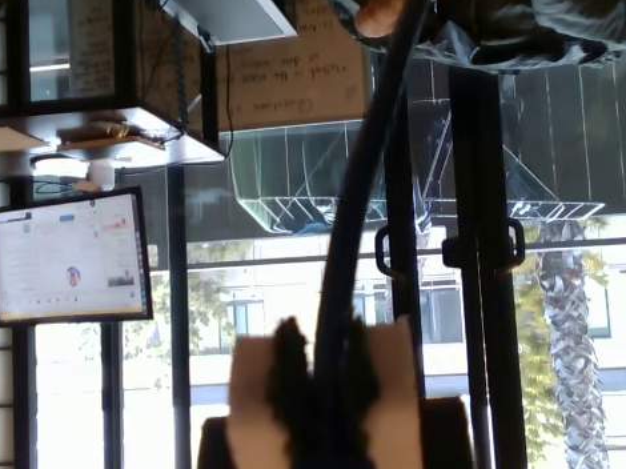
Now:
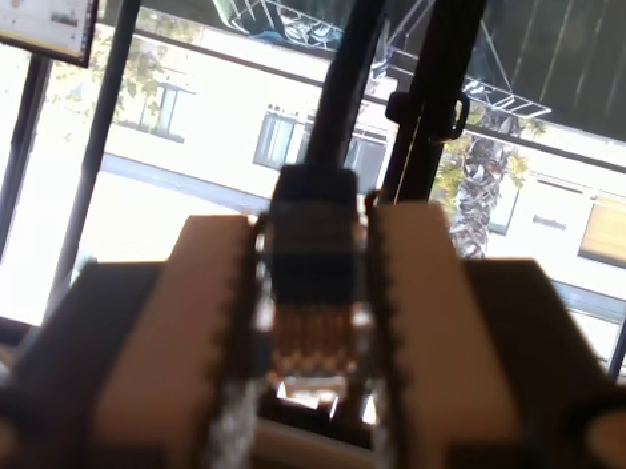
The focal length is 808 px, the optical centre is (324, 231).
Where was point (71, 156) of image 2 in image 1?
[161, 400]
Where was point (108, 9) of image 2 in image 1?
[160, 256]
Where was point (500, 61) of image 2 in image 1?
[535, 176]
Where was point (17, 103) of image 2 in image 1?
[99, 370]
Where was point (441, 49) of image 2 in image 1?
[475, 184]
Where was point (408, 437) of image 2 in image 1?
on the gripper
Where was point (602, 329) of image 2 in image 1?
out of view
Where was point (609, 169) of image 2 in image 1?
out of view
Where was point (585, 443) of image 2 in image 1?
on the gripper
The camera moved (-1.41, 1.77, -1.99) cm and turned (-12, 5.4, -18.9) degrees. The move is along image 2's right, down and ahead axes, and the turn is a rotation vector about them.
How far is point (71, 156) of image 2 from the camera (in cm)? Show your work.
In image 1: (161, 400)
Lens distortion: small
Without the rotation = (161, 400) rotated by (12, -5.4, 18.9) degrees = (65, 159)
Parallax in x = 65 − 71 = -6 px, too small to triangulate
Estimated depth ≈ 270.0 cm
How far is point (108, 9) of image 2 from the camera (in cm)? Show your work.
In image 1: (160, 256)
Lens distortion: small
Without the rotation = (160, 256) rotated by (12, -5.4, 18.9) degrees = (105, 16)
Parallax in y = 16 − 9 = 7 px, too small to triangulate
Estimated depth ≈ 264.8 cm
